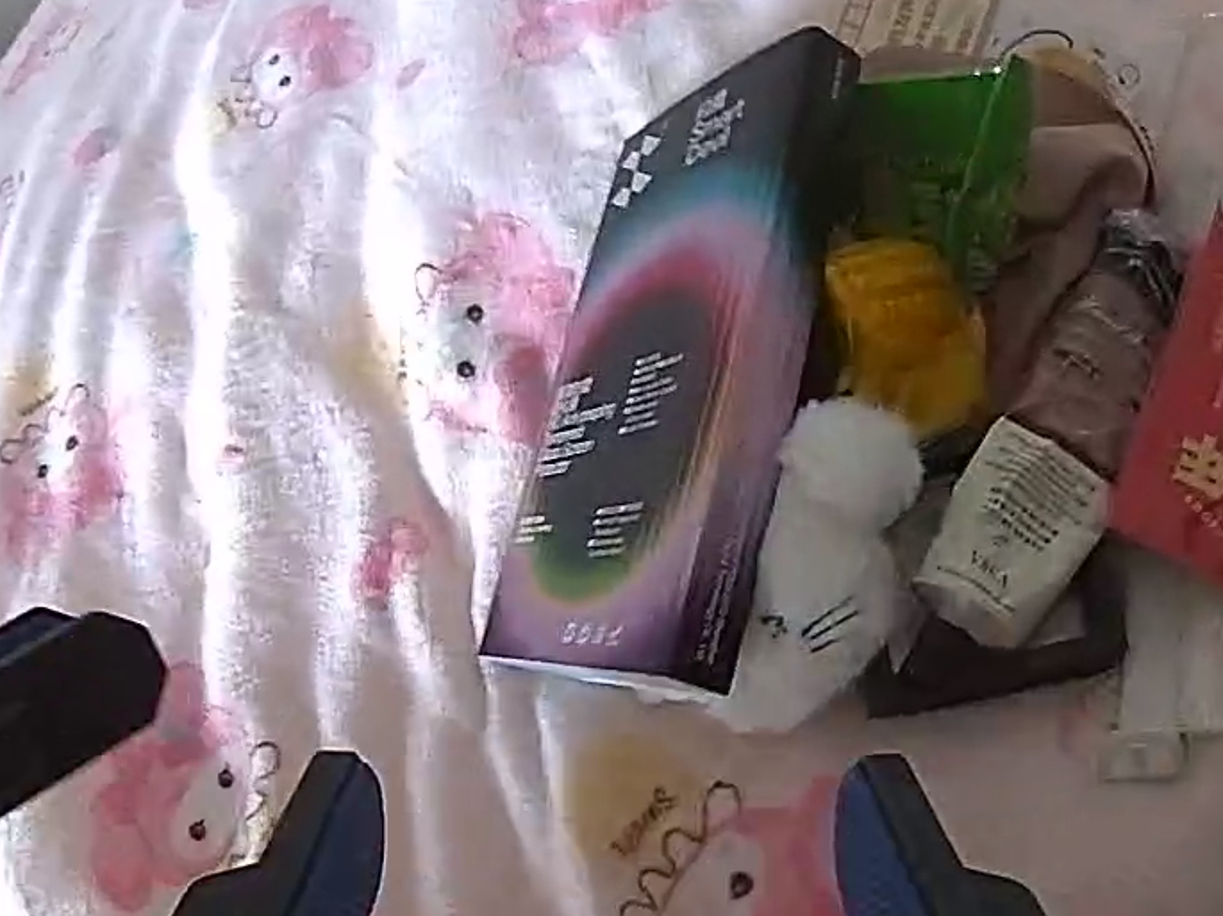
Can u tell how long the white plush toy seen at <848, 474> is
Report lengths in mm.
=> 73
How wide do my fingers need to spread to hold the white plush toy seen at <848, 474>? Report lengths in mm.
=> 33
